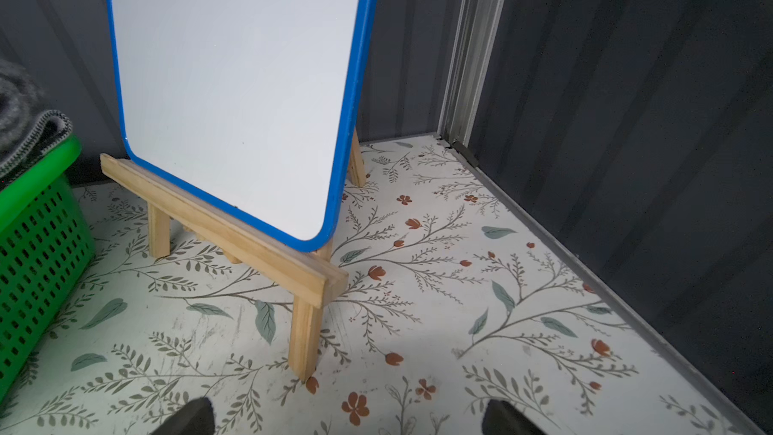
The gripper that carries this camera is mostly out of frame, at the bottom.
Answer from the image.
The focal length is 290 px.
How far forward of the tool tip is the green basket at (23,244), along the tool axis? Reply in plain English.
The fingertips would draw level with the green basket after a forward move of 10.8 centimeters.
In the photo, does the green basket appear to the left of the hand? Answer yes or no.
yes
